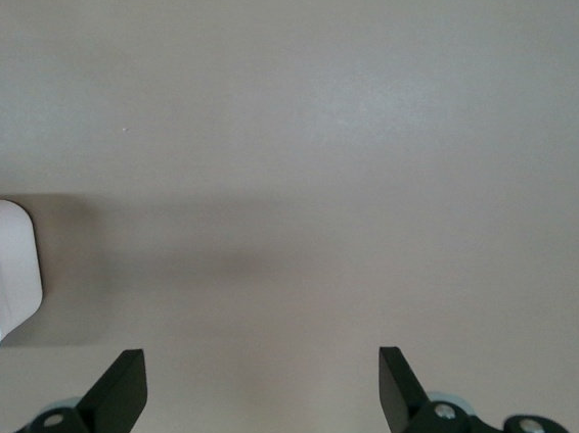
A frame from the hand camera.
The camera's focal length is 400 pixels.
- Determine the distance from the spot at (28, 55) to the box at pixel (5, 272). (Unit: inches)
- 12.5 in.
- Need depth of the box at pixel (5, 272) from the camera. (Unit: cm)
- 53.3 cm.
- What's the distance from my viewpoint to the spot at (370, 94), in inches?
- 22.5 in.
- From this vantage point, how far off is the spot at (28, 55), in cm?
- 57.8 cm.
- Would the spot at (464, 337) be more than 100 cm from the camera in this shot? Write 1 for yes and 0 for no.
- 0
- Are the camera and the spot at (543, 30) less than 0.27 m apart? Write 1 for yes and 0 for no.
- 0
